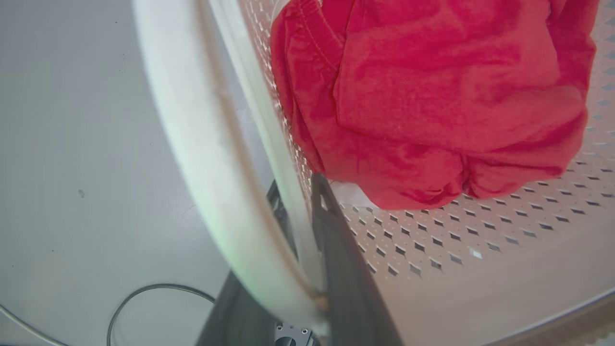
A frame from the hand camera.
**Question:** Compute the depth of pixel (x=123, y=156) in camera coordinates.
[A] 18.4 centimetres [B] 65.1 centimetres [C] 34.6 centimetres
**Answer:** C

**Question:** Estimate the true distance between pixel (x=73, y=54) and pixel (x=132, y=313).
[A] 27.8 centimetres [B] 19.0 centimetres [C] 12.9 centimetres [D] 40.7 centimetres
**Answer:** D

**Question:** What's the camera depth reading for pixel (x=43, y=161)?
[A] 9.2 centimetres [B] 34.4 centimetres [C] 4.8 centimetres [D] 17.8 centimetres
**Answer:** B

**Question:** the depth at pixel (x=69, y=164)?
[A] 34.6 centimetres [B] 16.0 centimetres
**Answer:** A

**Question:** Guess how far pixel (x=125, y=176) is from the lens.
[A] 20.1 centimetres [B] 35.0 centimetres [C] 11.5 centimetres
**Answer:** B

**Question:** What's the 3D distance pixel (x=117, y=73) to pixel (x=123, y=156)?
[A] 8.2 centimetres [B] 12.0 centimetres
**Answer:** B

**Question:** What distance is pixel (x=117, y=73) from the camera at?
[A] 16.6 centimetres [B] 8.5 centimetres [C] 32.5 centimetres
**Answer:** C

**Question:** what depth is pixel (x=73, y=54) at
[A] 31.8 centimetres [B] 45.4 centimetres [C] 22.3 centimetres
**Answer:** A

